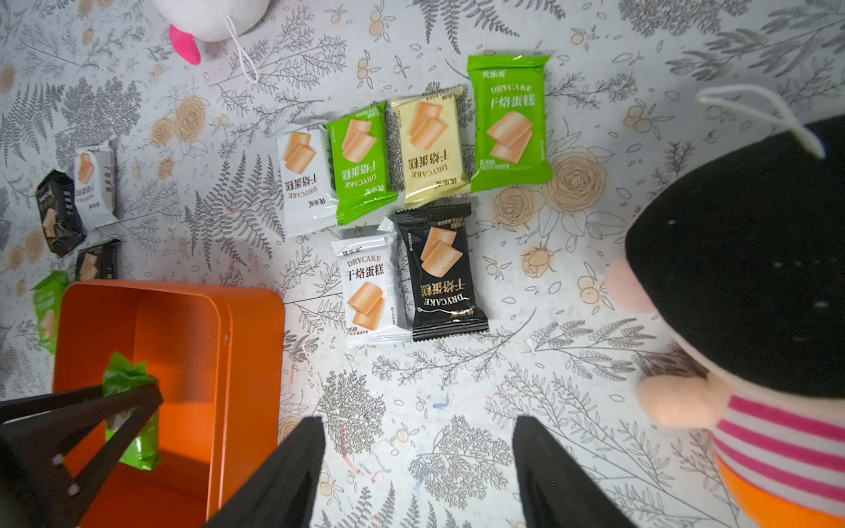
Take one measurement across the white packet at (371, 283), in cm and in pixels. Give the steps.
Actual span ≈ 4.3 cm
Endpoints: (343, 288), (398, 280)
Span in pixels = sqrt((398 - 343)^2 + (288 - 280)^2) = 56 px
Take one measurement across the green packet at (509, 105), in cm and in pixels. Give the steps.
Actual span ≈ 8.1 cm
Endpoints: (508, 56), (512, 184)
Span in pixels = sqrt((512 - 508)^2 + (184 - 56)^2) = 128 px
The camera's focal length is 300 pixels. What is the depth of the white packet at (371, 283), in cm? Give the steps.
Distance from the camera = focal length * actual span / span in pixels = 300 * 4.3 / 56 = 23.0 cm
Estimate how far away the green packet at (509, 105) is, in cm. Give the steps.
Distance from the camera = focal length * actual span / span in pixels = 300 * 8.1 / 128 = 19.0 cm
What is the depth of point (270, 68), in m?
0.276
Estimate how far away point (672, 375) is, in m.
0.177
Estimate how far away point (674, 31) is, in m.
0.186
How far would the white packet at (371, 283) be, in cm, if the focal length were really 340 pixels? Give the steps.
Distance from the camera = focal length * actual span / span in pixels = 340 * 4.3 / 56 = 26.1 cm
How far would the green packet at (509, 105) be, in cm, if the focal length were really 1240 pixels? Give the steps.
Distance from the camera = focal length * actual span / span in pixels = 1240 * 8.1 / 128 = 78.5 cm
